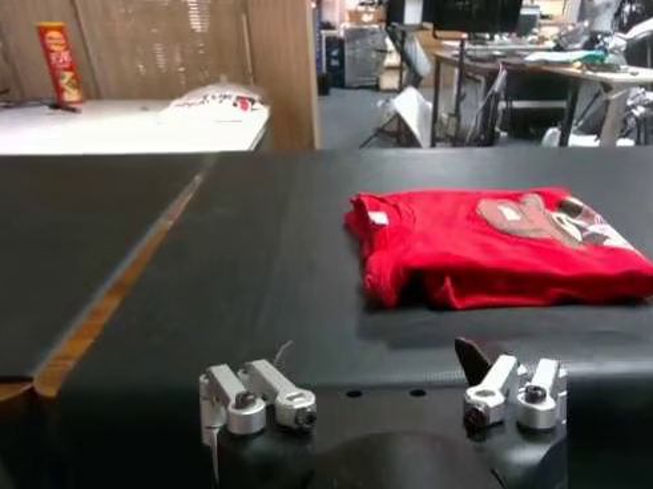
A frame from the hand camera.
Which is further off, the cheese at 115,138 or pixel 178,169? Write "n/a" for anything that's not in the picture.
n/a

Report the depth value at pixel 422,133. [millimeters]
3375

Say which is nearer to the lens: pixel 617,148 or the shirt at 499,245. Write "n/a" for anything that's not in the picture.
shirt at 499,245

